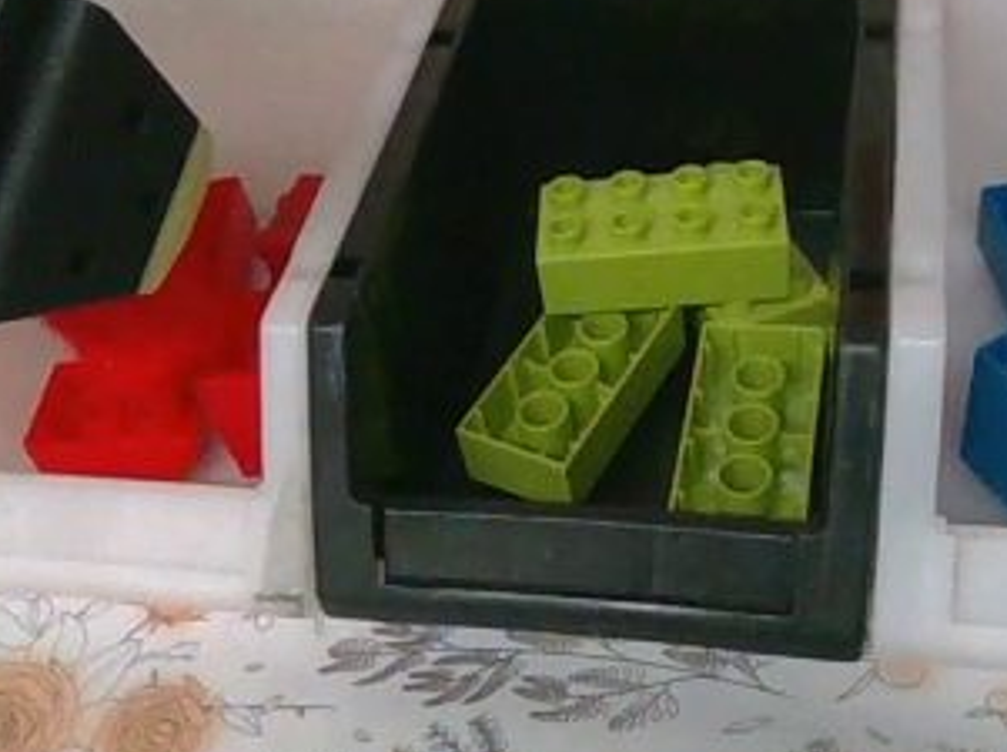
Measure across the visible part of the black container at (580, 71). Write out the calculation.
Actual size ~ 11.9 cm
Edge pixels: (326, 283), (884, 312)
Apparent size = sqrt((884 - 326)**2 + (312 - 283)**2) = 559 px
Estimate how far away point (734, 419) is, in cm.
31.7
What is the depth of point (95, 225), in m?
0.24
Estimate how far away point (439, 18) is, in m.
0.35
